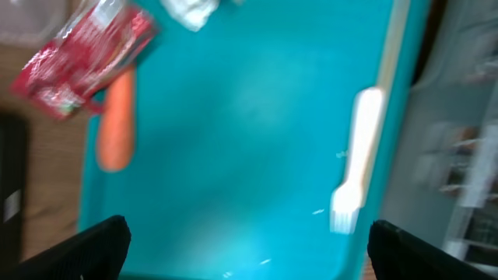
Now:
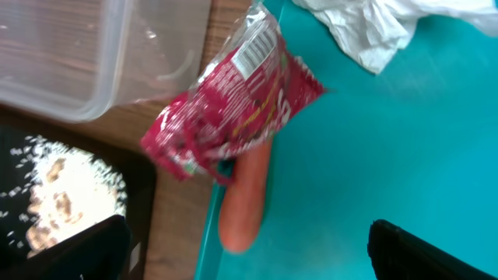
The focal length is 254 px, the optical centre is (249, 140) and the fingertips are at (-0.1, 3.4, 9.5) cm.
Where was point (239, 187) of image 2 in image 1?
[112, 112]
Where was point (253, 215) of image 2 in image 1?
[125, 133]
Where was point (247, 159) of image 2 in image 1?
[116, 89]
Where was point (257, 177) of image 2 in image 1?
[126, 103]
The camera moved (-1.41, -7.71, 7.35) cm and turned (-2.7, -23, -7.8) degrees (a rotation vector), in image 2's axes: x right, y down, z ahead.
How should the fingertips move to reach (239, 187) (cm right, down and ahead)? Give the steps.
In image 1: (112, 112)
Lens distortion: small
With the camera's turn undone = (112, 112) rotated by (2.7, 23, 7.8) degrees = (230, 94)
Shift in y = 94 - 187 = -93 px
Pixels from centre = 94 - 140 = -46 px
Depth = (focal length × move down - pixels from centre × move ahead) / shift = (254 × (-7.71) - (-46) × 7.35) / (-93) = (-1958.34 - (-338.1)) / (-93) = -1620.24 / (-93) = 17.4 cm
Right of the camera = (x - centre x) × depth / focal length = (239 - 249) × 17.4 / 254 = -0.7 cm
Down from the camera = (y - centre y) × depth / focal length = (187 - 140) × 17.4 / 254 = 3.2 cm
From the fingertips = (right, down, depth) - fingertips = (-0.7, 3.2, 17.4) - (-0.1, 3.4, 9.5) = (-0.6, -0.2, 7.9) cm
Between the fingers? no
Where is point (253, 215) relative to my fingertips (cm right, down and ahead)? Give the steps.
In image 1: (125, 133)
Lens distortion: small
With the camera's turn undone = (125, 133) rotated by (2.7, 23, 7.8) degrees = (238, 114)
Shift in y = 114 - 215 = -101 px
Pixels from centre = 114 - 140 = -26 px
Depth = (focal length × move down - pixels from centre × move ahead) / shift = (254 × (-7.71) - (-26) × 7.35) / (-101) = (-1958.34 - (-191.1)) / (-101) = -1767.24 / (-101) = 17.5 cm
Right of the camera = (x - centre x) × depth / focal length = (253 - 249) × 17.5 / 254 = 0.3 cm
Down from the camera = (y - centre y) × depth / focal length = (215 - 140) × 17.5 / 254 = 5.2 cm
From the fingertips = (right, down, depth) - fingertips = (0.3, 5.2, 17.5) - (-0.1, 3.4, 9.5) = (0.4, 1.8, 8.0) cm
Between the fingers? no
